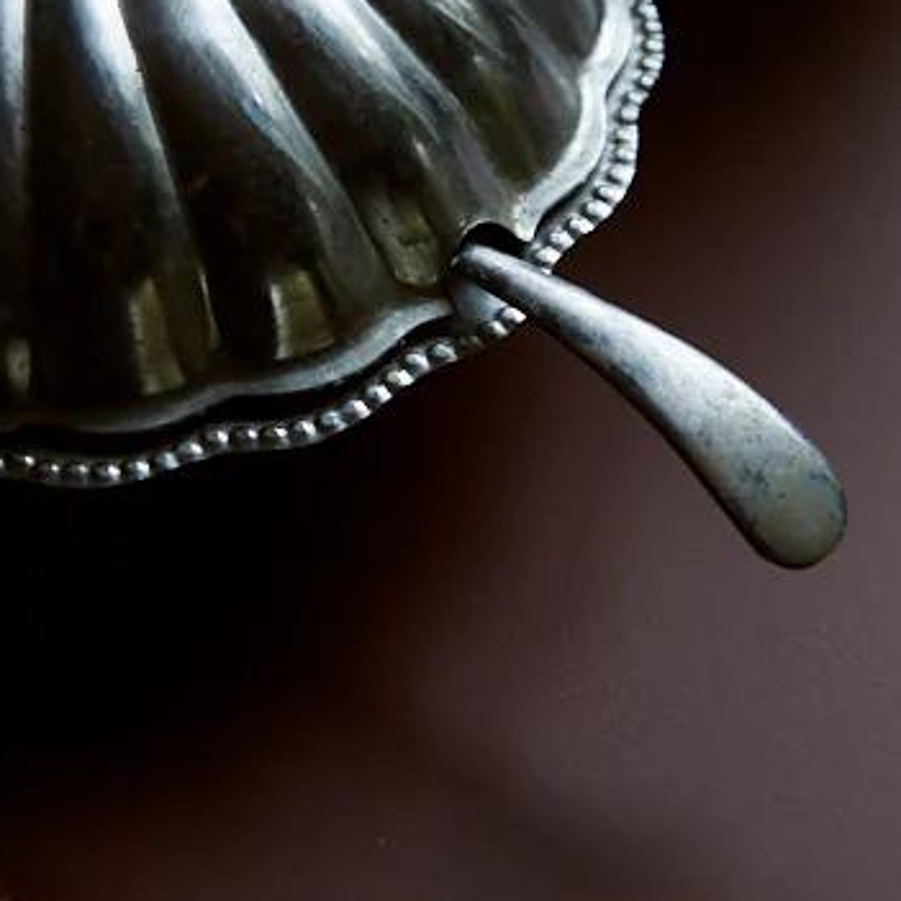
Q1. From the camera, how far is pixel column 103, row 101? Tell me briefly.
A1. Depth: 0.563 metres.

Q2. what depth is the spoon handle at column 686, row 406 at
Tell me briefly.
A2. 0.564 metres, roughly.

Q3. camera to pixel column 317, row 563 distance pls
Answer in a sentence.
A3. It's 0.578 metres away.

Q4. Report the depth value at the silver shell dish at column 83, row 73. Answer in a sentence.
A4. The depth is 0.564 metres.

